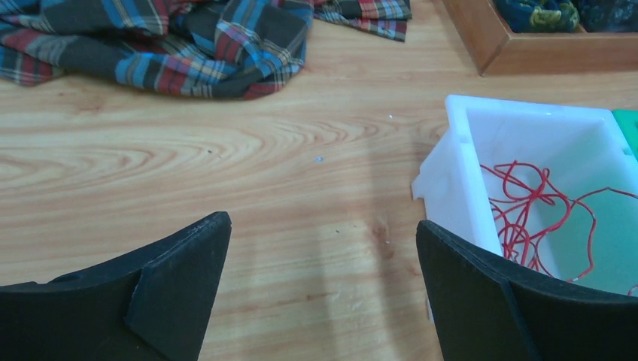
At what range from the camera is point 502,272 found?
0.284ft

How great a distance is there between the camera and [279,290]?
215mm

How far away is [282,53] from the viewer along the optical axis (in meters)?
0.287

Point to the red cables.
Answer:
(535, 199)

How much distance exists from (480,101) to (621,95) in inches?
10.75

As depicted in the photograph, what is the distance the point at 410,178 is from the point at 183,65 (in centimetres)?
20.5

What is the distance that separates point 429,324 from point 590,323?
0.181 metres

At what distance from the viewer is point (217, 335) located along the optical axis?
0.198 metres

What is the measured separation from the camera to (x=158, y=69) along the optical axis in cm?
25.1

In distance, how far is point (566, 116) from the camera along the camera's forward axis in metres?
0.215

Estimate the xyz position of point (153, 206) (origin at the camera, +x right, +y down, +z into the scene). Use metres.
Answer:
(-0.122, 0.016, 0.230)

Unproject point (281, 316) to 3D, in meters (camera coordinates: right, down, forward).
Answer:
(-0.028, 0.085, 0.208)

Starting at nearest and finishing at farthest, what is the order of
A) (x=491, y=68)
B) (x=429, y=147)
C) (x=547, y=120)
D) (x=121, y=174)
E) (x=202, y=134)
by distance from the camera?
(x=547, y=120) < (x=121, y=174) < (x=202, y=134) < (x=429, y=147) < (x=491, y=68)

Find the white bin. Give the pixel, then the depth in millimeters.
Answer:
(466, 150), 189 millimeters

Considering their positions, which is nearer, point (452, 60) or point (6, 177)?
point (6, 177)

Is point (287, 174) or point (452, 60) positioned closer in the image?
point (287, 174)

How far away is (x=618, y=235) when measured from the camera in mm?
200

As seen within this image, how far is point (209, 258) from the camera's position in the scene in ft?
0.414
